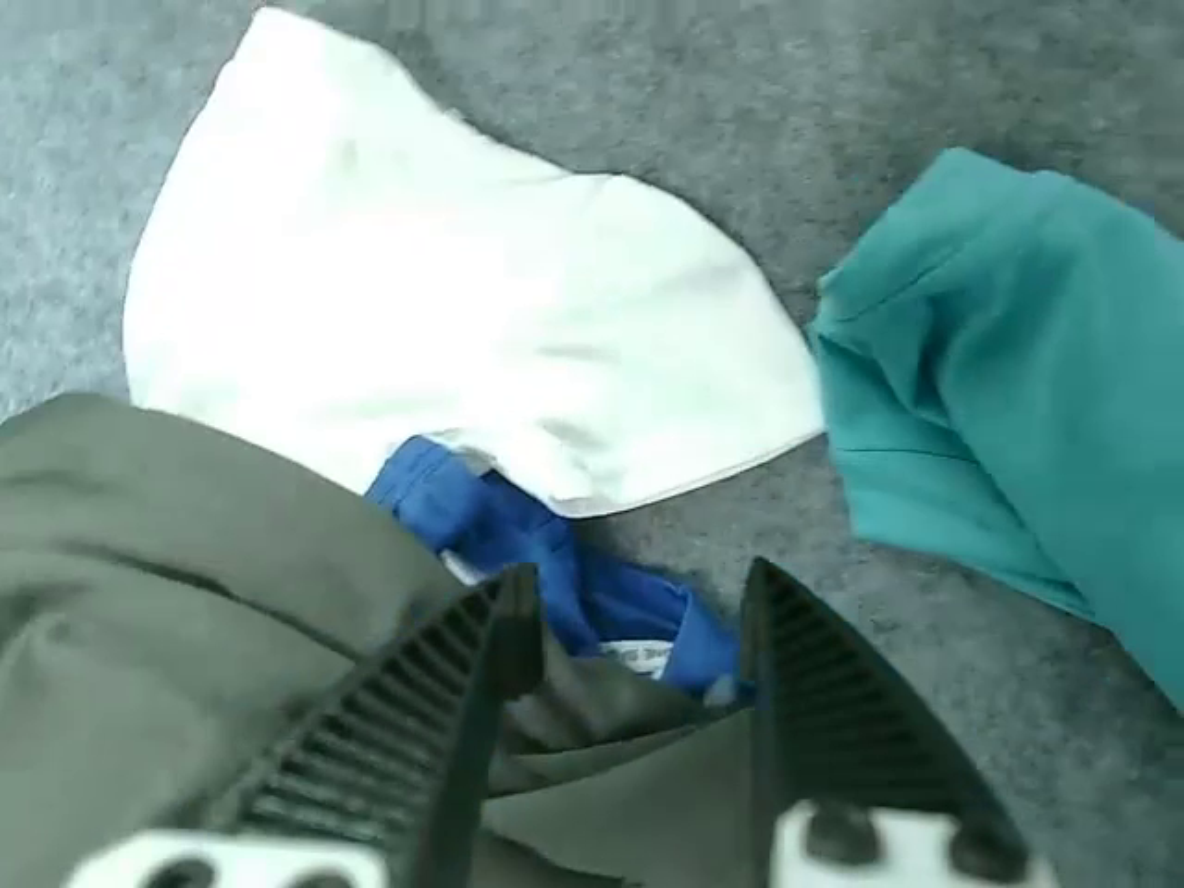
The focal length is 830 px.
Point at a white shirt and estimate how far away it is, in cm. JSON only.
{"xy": [465, 315], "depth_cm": 25.1}
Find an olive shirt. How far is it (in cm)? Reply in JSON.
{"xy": [187, 613], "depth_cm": 19.6}
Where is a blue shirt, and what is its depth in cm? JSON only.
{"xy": [557, 565], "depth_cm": 23.7}
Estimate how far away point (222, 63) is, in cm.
27.8
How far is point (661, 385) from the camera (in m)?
0.252
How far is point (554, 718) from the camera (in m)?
0.216
